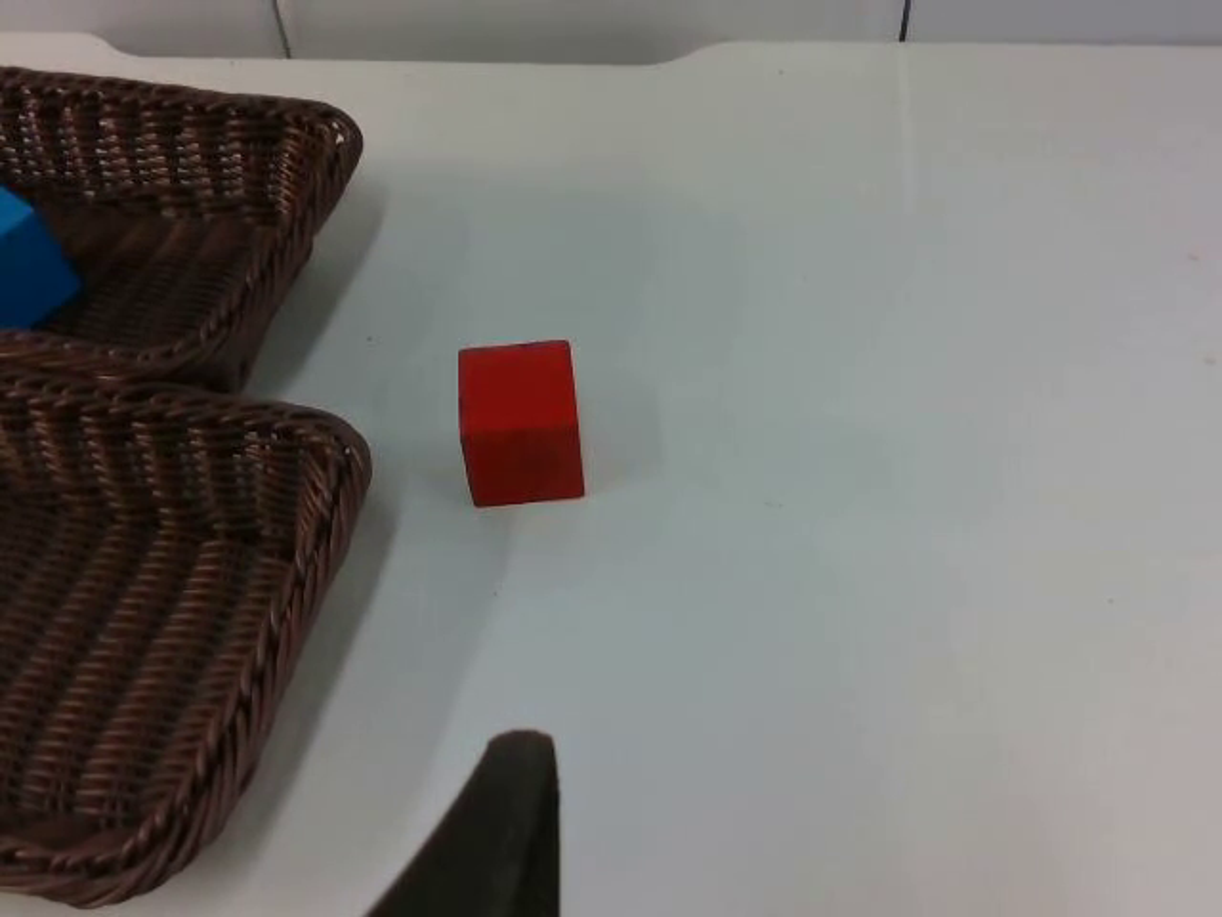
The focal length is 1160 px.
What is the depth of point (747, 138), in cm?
66.2
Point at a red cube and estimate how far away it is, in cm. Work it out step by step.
Pixel: (518, 421)
Opposite edges: (512, 345), (526, 503)
Size in pixels = √((526 - 512)² + (503 - 345)²) = 159 px
Actual size ≈ 6.7 cm
Distance = focal length × actual size / size in pixels = 1160 × 6.7 / 159 = 48.9 cm
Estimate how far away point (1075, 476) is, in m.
0.49
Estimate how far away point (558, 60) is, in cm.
75.7
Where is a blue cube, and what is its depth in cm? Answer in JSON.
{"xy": [29, 268], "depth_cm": 54.8}
